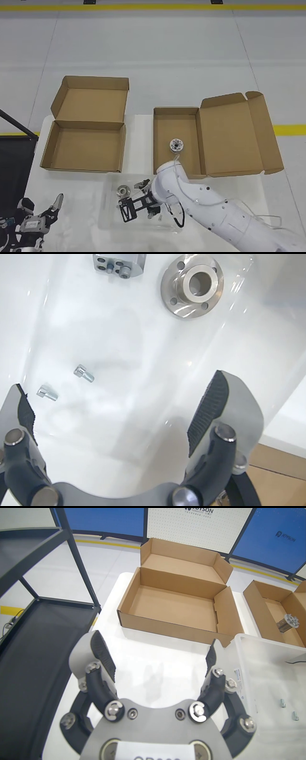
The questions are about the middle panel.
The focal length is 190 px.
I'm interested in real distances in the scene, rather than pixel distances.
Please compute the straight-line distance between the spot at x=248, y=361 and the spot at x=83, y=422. 20.3 cm
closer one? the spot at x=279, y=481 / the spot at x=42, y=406 The spot at x=42, y=406
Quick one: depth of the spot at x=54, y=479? 24.9 cm
